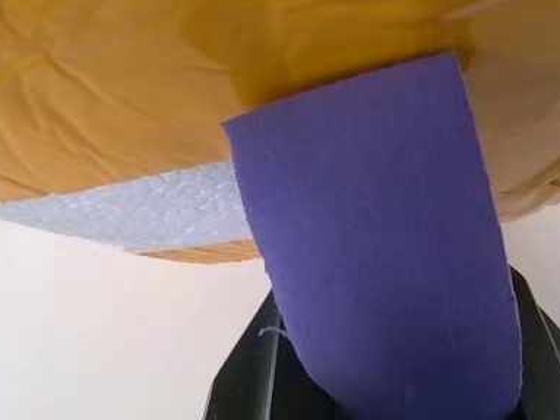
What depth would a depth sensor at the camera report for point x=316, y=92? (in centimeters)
5.6 cm

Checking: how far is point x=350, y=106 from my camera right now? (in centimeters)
5.6 cm

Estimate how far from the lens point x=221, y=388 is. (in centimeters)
6.4 cm

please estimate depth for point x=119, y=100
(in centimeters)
6.4 cm

